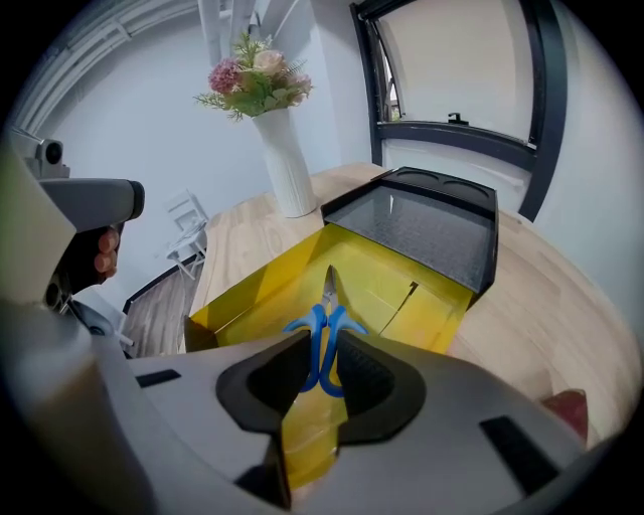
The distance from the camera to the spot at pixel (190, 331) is 0.128 m.
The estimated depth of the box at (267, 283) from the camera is 0.194 m.
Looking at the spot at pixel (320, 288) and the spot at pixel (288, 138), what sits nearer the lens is the spot at pixel (320, 288).
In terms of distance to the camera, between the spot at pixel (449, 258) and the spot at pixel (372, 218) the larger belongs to the spot at pixel (372, 218).
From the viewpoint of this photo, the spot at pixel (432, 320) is 0.134 m away.
